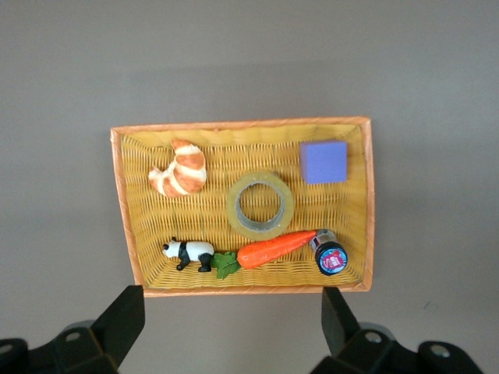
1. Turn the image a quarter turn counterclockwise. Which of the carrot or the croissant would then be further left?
the croissant
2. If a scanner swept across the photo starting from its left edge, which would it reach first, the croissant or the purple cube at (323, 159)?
the croissant
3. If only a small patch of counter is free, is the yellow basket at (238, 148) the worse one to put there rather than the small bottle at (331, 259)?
yes
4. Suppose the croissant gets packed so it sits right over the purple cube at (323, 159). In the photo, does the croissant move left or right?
right
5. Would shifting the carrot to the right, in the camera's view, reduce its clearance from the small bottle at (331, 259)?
yes
